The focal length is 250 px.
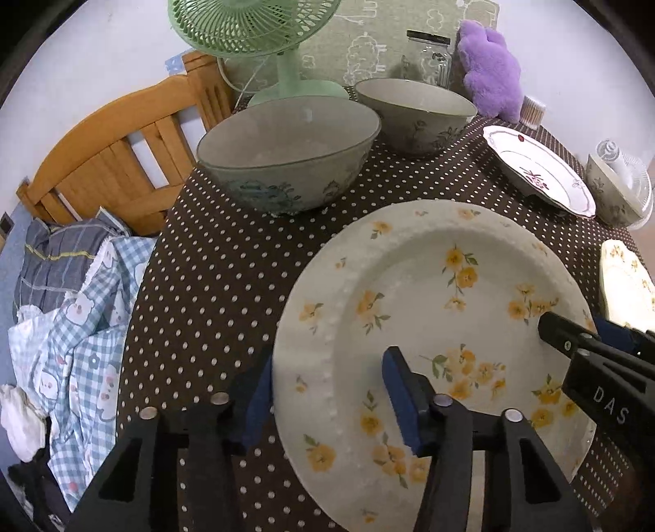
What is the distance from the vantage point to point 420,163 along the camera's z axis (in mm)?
224

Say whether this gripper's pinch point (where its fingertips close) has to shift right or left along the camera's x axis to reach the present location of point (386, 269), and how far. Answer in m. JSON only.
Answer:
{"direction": "right", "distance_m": 0.031}

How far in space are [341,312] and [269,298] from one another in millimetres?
61

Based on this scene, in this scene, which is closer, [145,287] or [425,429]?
[425,429]

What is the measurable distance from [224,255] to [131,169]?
587 millimetres

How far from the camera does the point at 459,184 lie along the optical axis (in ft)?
0.68

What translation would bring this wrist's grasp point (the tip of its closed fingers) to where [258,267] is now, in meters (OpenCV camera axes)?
(-0.048, -0.047, 0.036)

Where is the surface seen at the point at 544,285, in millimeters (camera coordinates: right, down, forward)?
(140, 1, 120)

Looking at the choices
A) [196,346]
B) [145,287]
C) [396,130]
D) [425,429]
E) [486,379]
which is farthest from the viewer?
[396,130]

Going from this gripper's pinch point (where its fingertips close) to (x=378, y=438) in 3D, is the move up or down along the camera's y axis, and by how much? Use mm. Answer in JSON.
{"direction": "down", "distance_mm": 34}

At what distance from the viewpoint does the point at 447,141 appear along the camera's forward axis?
0.19 meters

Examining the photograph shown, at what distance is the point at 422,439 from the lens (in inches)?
2.41

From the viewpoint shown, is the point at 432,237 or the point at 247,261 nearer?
the point at 432,237

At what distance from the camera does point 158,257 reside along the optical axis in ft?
0.58

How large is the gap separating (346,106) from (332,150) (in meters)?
0.04

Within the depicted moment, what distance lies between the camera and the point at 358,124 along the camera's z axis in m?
0.15

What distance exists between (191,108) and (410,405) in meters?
0.60

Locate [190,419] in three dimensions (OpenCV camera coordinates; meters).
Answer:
(-0.043, 0.041, 0.061)

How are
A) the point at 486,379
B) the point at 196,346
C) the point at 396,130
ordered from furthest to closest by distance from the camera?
the point at 396,130 → the point at 196,346 → the point at 486,379

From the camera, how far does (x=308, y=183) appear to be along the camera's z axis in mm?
128

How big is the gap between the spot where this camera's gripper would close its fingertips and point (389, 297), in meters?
0.04

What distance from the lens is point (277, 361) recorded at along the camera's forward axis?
0.331 feet

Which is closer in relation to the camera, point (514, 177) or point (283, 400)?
point (283, 400)

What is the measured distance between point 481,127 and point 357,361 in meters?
0.41

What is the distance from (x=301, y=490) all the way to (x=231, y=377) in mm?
75

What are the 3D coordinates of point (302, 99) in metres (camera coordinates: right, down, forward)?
(-0.023, -0.156, 0.169)

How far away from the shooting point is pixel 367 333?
123 mm
